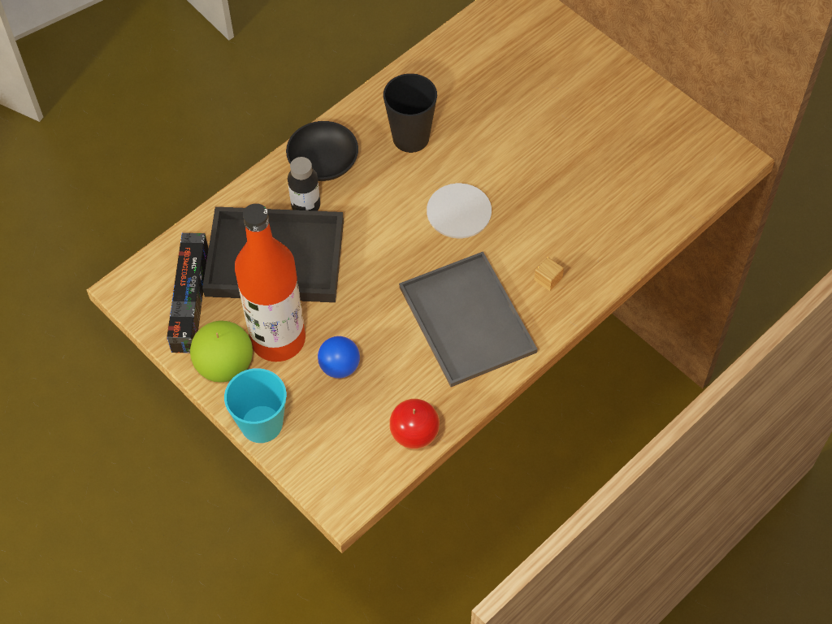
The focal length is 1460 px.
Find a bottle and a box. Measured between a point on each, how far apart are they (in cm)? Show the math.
Bottle: at (269, 290), depth ≈ 183.3 cm
Box: at (188, 292), depth ≈ 199.9 cm
Difference in the image plane ≈ 12.8 cm
Depth difference = 199.9 − 183.3 = 16.6 cm
Distance = √(difference in the image plane² + depth difference²) = √(12.8² + 16.6²) = 21.0 cm
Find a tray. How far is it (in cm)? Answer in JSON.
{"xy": [292, 230], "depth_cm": 209.7}
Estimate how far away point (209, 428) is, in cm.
273.5
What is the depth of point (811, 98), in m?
3.118
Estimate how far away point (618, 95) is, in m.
2.220
